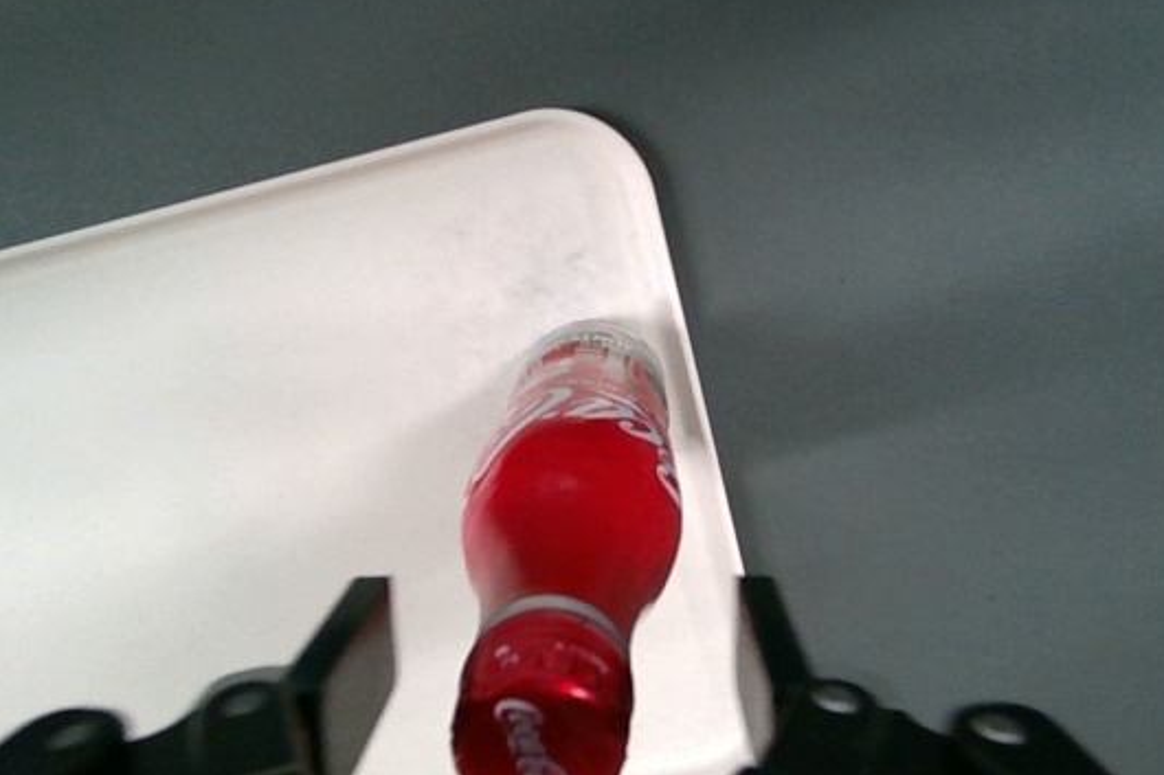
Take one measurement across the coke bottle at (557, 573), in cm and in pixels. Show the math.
Real size ≈ 4.4 cm
Opposite edges: (463, 555), (659, 594)
Size in the image = √((659 − 463)² + (594 − 555)²) = 200 px
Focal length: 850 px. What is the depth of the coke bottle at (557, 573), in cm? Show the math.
Depth = focal length × real size ÷ size in the image = 850 × 4.4 ÷ 200 = 18.7 cm
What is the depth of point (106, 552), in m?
0.310
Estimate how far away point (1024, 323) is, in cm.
29.7
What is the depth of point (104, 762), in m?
0.101
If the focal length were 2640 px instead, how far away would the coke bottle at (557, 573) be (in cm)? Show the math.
Depth = focal length × real size ÷ size in the image = 2640 × 4.4 ÷ 200 = 58.1 cm
